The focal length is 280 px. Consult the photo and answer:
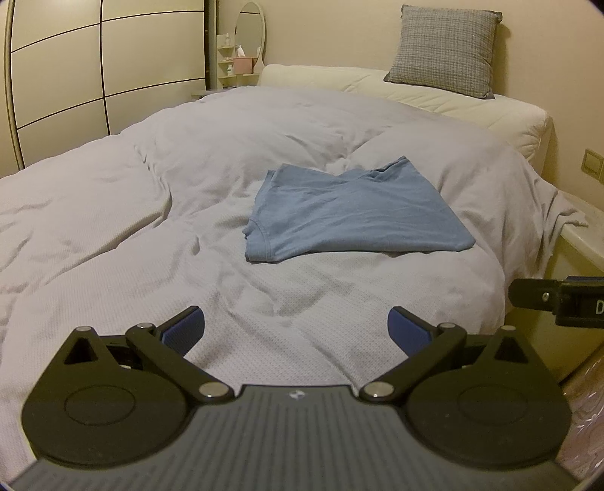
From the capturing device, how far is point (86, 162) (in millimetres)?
661

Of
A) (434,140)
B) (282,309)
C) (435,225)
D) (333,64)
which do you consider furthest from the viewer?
(333,64)

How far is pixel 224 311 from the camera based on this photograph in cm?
23.2

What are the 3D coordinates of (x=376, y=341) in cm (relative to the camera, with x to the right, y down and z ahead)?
(6.1, 7.7, 21.0)

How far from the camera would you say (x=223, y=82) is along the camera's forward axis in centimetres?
185.8

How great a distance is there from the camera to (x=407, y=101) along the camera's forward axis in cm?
85.5

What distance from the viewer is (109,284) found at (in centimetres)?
25.7

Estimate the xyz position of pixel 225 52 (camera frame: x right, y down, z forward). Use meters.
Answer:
(-0.572, -1.482, 1.724)

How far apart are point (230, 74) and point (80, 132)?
1.18 meters

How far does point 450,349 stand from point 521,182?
637 mm

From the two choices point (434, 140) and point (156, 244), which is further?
point (434, 140)

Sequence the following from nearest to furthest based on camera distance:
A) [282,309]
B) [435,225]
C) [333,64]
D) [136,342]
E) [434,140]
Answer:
1. [136,342]
2. [282,309]
3. [435,225]
4. [434,140]
5. [333,64]

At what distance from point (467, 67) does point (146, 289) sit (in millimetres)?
1050

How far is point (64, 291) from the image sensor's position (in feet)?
0.74

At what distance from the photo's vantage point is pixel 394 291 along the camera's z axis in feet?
0.84

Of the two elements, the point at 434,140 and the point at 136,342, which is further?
the point at 434,140

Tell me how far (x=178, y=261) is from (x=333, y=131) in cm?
52.5

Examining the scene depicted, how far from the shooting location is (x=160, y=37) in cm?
147.2

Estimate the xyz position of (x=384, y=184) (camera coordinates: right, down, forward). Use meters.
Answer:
(0.145, -0.106, 0.461)

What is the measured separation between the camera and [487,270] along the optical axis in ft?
0.98

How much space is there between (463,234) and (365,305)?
7.91 inches

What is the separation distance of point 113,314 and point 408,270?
0.994ft
